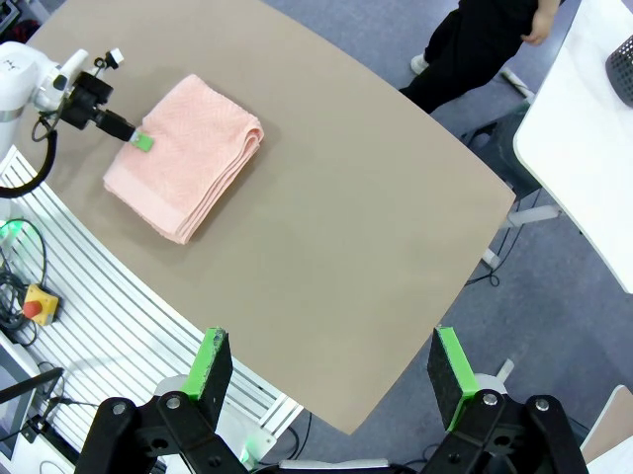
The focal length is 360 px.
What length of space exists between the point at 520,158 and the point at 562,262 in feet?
4.39

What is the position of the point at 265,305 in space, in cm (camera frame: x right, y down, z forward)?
(-9.2, 10.9, 62.0)

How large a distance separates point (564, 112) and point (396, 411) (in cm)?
144.6

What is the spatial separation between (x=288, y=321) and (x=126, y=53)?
0.66 metres

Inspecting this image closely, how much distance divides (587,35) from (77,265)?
64.30 inches

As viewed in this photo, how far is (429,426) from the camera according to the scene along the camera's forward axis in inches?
62.13

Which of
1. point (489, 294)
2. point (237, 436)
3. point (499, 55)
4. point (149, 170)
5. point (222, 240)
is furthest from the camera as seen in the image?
point (489, 294)

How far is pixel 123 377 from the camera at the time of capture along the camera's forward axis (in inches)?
28.15

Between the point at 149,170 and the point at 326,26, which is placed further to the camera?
the point at 326,26

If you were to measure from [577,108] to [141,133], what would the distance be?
1.03 meters

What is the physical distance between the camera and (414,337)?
644 mm

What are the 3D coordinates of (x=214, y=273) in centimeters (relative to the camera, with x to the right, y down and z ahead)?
(-18.3, 5.2, 61.5)

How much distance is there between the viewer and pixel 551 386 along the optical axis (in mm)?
1619

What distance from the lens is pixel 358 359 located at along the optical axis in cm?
63.1

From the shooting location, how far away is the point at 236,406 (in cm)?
73.5

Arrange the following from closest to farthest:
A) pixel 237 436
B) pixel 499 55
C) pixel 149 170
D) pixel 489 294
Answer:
1. pixel 149 170
2. pixel 237 436
3. pixel 499 55
4. pixel 489 294

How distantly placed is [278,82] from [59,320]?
0.76 meters

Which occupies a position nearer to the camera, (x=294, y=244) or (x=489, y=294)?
(x=294, y=244)

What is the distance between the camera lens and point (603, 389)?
1.65 meters

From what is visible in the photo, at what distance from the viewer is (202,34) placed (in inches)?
25.32

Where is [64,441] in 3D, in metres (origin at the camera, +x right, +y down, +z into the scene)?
(-0.688, 0.540, 0.688)

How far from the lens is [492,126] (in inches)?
56.24
